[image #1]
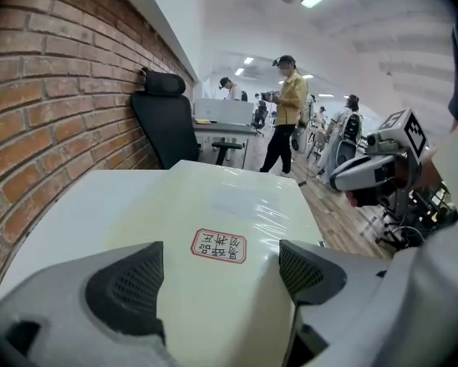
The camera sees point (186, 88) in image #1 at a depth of 1.6 m.
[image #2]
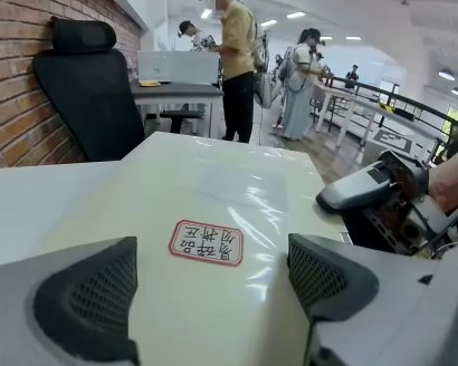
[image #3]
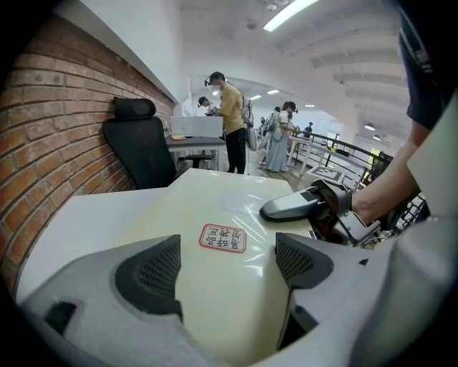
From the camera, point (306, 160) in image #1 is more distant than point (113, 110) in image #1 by 2.6 m.
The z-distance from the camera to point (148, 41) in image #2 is 1.8 m.
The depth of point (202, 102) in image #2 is 0.9 m.
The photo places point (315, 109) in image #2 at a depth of 3.0 m.
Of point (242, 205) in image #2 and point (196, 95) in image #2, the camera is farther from point (196, 95) in image #2.
